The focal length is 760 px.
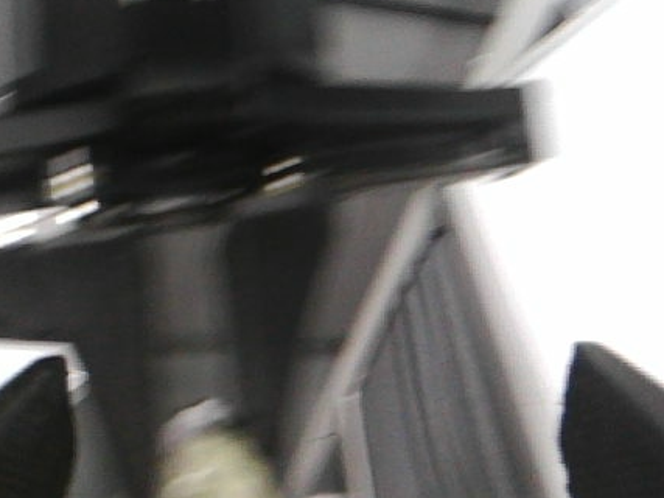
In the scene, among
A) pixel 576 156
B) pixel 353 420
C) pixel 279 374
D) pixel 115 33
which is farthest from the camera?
pixel 353 420

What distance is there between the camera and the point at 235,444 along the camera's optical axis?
14.7 centimetres

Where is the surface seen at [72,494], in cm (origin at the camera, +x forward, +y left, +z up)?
(31.9, 10.6, -9.9)

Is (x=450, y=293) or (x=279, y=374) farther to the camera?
(x=450, y=293)

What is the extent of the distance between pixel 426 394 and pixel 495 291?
0.196 meters

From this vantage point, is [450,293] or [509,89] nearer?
[509,89]

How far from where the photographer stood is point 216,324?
151mm

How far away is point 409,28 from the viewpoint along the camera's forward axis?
96.4 cm

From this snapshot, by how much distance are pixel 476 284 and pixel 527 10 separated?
0.238 m

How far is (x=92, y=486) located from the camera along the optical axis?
31.2 cm

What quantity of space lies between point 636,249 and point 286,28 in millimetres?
425

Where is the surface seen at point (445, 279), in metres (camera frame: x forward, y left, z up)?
(0.722, -0.107, -0.028)

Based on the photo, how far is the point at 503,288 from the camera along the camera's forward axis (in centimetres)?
56.7

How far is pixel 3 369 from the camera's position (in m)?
0.414

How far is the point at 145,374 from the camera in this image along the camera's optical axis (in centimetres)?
14.1

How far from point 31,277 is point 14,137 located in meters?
0.024

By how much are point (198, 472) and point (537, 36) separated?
598mm

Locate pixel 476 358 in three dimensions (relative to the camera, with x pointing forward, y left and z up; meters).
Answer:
(0.648, -0.121, -0.091)

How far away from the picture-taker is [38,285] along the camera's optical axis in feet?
0.435

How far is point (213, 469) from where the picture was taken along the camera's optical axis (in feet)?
0.469

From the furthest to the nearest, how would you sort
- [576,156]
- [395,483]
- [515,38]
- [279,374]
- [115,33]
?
[395,483] → [515,38] → [576,156] → [279,374] → [115,33]

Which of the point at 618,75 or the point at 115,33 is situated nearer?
the point at 115,33

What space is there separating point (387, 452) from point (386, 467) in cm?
1.5
